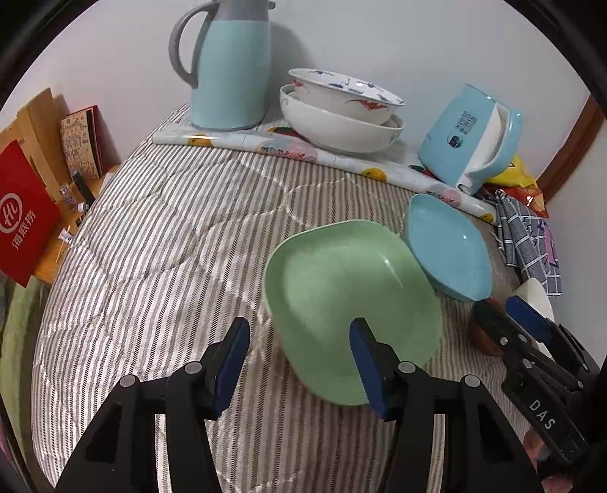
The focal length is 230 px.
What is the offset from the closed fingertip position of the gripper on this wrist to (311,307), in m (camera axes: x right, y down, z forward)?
(0.010, 0.001, 0.059)

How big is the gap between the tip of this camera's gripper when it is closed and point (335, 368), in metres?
0.06

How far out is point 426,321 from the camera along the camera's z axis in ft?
0.61

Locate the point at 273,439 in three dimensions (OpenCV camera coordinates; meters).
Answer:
(-0.020, 0.133, 0.139)

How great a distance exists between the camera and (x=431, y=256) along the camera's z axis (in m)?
0.26

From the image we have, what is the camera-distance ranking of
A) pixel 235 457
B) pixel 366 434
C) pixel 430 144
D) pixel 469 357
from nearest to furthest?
pixel 235 457 → pixel 366 434 → pixel 469 357 → pixel 430 144

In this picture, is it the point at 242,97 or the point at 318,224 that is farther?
the point at 242,97

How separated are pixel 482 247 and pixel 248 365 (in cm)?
32.7

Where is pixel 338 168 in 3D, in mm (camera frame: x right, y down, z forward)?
(52, -130, 298)

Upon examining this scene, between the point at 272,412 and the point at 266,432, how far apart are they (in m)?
0.02

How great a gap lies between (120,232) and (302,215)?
0.673ft

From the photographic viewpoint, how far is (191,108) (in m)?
0.28

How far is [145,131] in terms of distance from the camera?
0.41m

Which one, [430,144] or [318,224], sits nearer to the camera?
[318,224]

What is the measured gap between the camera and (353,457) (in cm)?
13.7

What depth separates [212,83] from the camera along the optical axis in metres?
0.24

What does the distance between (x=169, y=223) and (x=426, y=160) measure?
426mm

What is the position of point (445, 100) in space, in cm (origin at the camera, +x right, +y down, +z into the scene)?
(30.2, -33.9, 32.4)

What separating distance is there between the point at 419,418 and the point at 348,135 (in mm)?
293

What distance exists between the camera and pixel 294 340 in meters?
0.17

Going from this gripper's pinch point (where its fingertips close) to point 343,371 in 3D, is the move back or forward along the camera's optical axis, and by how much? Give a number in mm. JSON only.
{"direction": "forward", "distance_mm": 35}

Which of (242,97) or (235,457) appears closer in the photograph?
(235,457)

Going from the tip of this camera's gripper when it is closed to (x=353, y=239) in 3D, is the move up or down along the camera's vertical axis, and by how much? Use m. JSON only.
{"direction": "up", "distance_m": 0.058}

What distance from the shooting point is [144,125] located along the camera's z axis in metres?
0.40

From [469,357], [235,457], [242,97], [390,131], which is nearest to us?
[235,457]

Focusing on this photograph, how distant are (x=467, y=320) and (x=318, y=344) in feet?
0.64

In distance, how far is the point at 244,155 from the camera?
28.7cm
